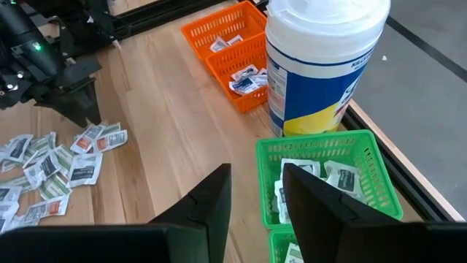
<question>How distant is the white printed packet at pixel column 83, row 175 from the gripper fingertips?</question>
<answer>about 38.0 cm</answer>
